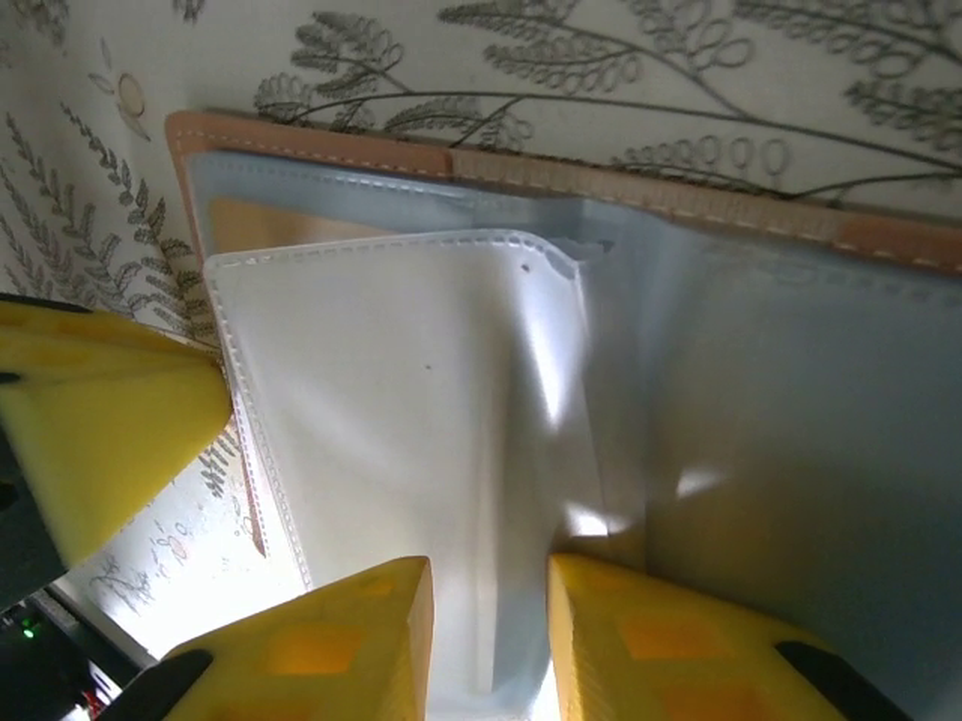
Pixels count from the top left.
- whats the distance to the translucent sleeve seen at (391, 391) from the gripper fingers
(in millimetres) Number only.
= 35
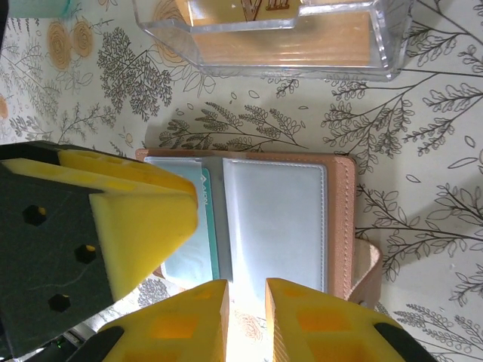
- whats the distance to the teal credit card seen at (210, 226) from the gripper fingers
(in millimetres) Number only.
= 92
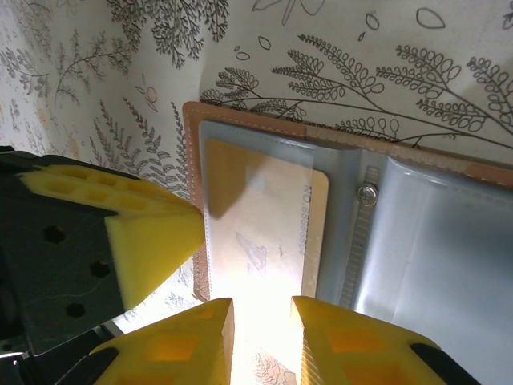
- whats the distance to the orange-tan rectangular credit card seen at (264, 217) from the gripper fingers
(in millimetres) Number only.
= 35
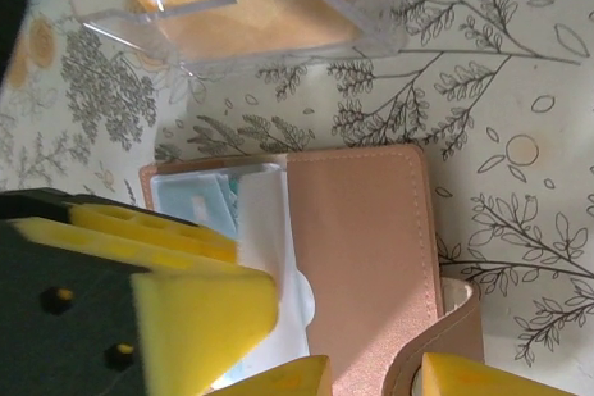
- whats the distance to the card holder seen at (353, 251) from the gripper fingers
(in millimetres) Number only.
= 69
